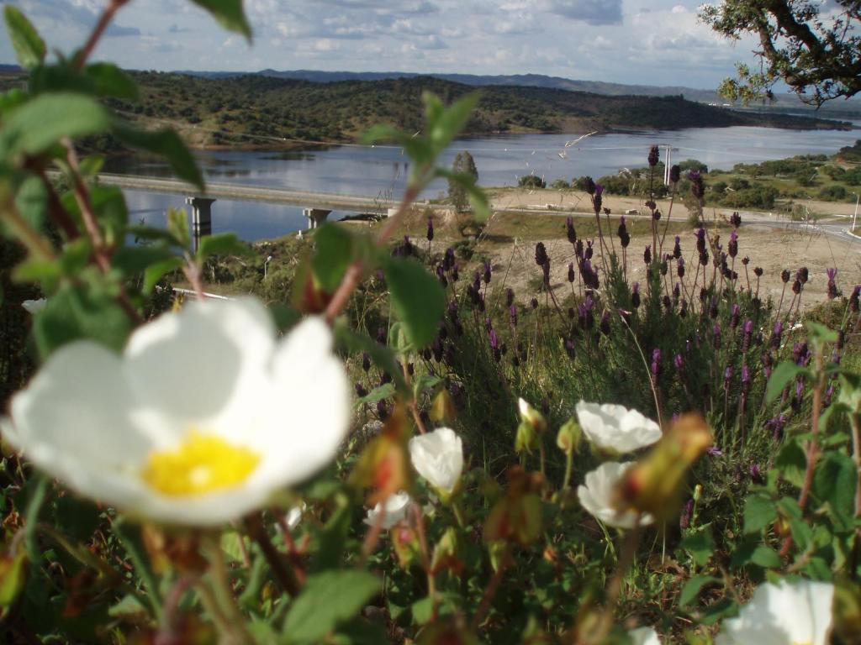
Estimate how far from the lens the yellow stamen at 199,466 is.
13 centimeters

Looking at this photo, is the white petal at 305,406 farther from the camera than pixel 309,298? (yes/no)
no

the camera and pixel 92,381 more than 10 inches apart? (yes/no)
no

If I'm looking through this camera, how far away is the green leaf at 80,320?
14 centimeters

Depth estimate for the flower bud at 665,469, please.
13 centimeters

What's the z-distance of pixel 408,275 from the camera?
15 centimeters

